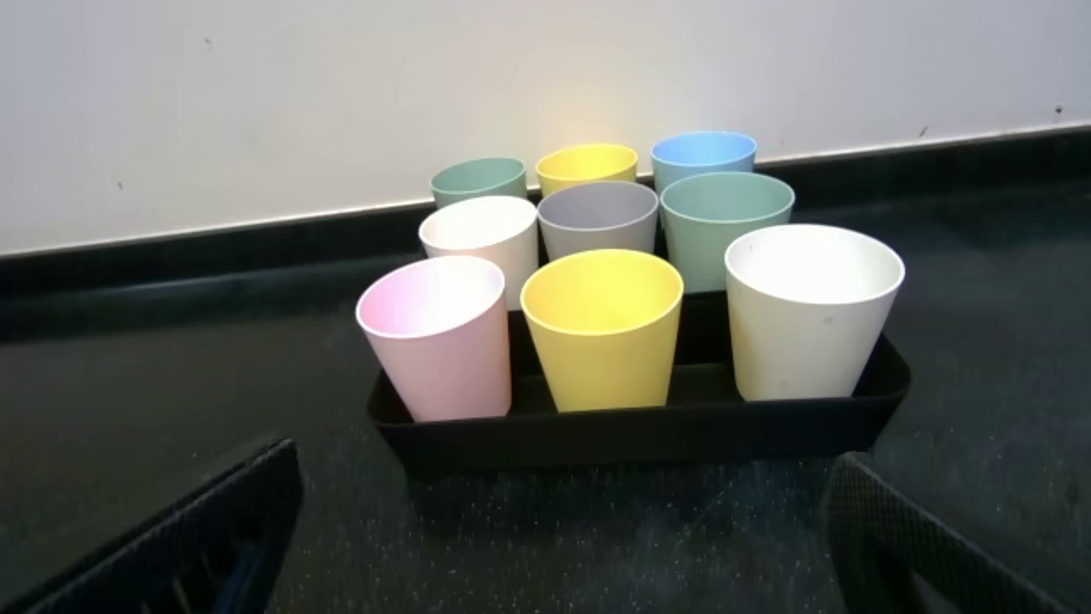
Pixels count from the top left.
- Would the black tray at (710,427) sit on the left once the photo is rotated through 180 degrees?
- yes
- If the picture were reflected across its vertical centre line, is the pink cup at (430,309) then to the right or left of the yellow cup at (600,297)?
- right
